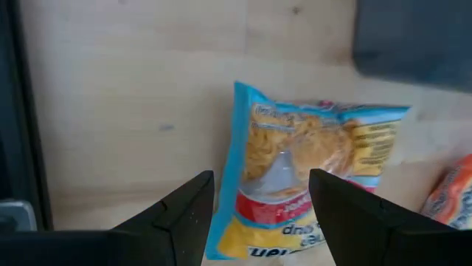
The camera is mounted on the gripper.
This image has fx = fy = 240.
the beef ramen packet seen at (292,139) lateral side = right
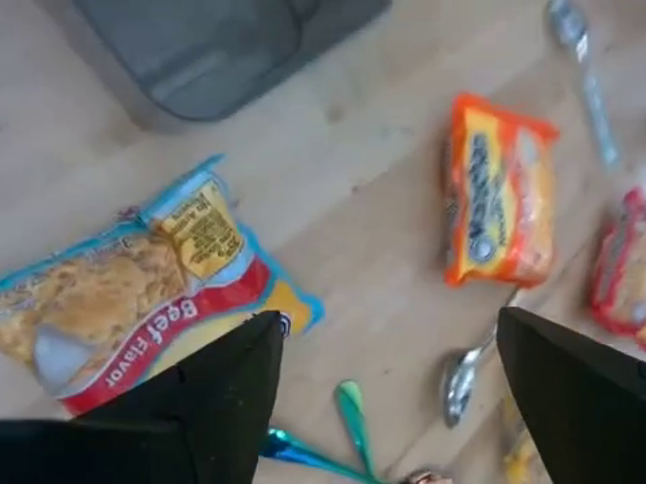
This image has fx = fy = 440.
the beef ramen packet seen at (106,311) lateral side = left
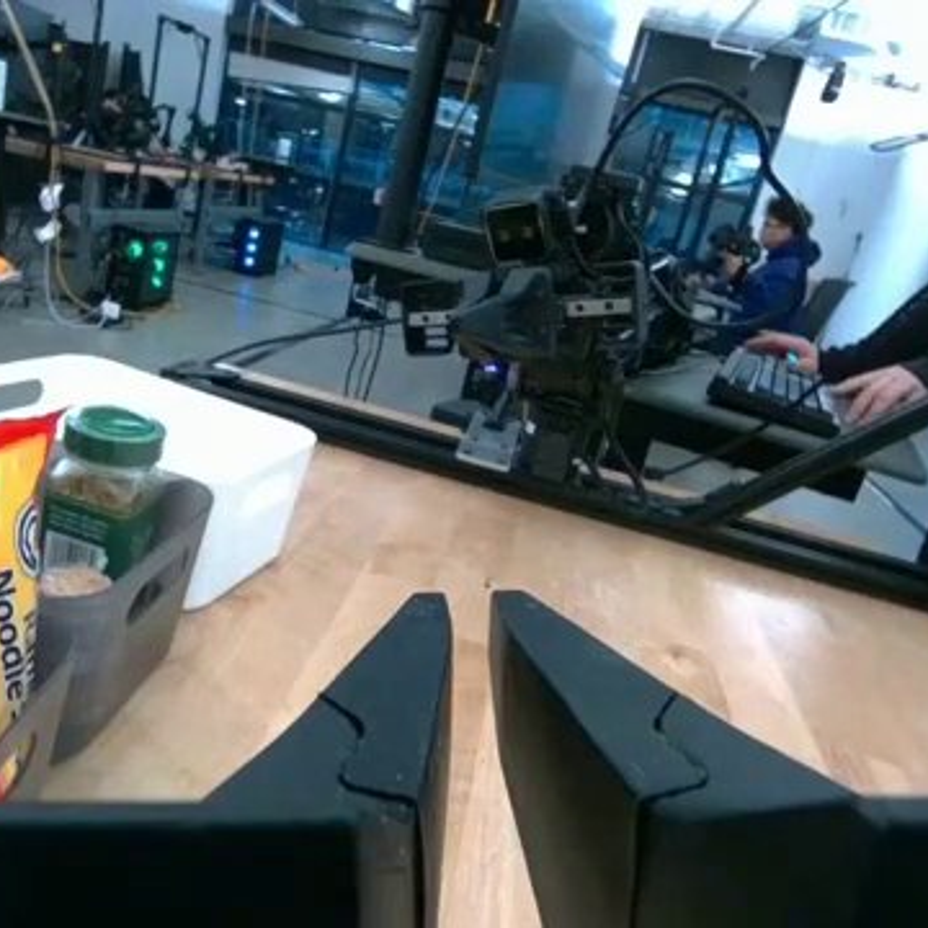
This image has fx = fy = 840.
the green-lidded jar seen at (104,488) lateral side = left
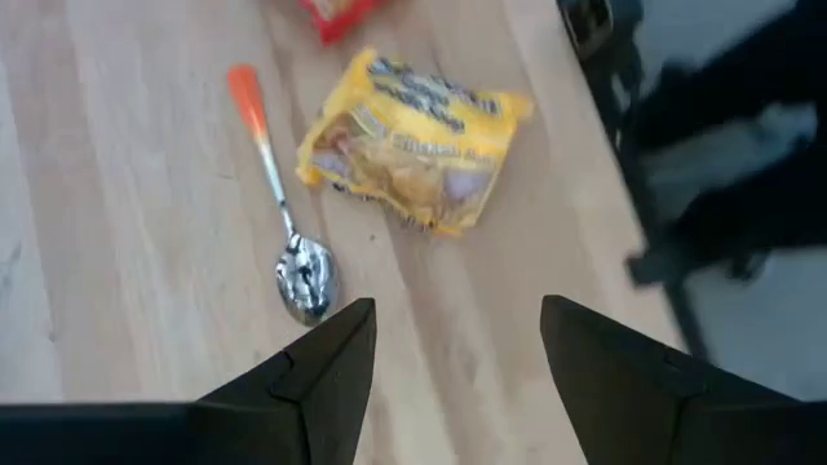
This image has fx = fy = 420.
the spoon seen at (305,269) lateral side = left
